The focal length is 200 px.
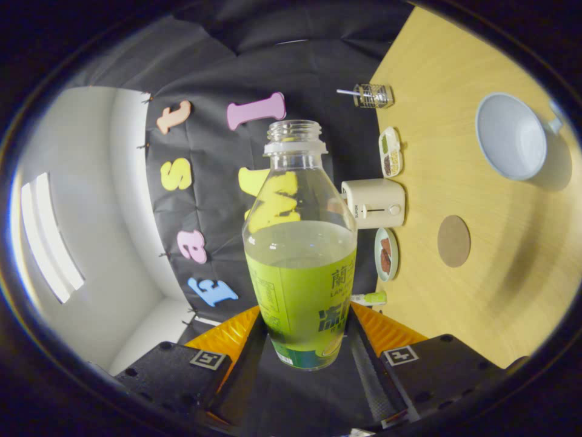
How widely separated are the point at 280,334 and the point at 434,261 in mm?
419

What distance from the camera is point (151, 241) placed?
1.137 metres

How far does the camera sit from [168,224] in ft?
3.334

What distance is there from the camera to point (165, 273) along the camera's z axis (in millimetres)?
1220

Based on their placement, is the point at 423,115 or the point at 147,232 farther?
the point at 147,232

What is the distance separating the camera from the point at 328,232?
80 millimetres

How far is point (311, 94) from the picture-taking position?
0.641 m

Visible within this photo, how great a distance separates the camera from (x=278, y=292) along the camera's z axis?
0.084 m

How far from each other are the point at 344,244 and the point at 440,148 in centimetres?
39.8

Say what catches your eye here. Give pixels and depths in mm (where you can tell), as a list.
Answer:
- wire holder [371,96]
- round brown coaster [454,241]: 269 mm
- pale blue cup [511,136]
- cream toaster [374,202]: 464 mm
- white wall [95,243]
- clear plastic bottle [299,243]

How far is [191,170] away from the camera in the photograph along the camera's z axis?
0.858 m

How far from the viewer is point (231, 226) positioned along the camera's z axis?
0.912 meters

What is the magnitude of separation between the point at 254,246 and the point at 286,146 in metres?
0.054

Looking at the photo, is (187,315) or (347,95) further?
(187,315)

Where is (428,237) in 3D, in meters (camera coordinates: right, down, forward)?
(0.334, 0.052, 0.388)

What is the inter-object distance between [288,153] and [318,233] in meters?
0.044

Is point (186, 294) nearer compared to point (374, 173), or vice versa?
point (374, 173)

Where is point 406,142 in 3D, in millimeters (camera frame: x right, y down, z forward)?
(333, -261, 458)
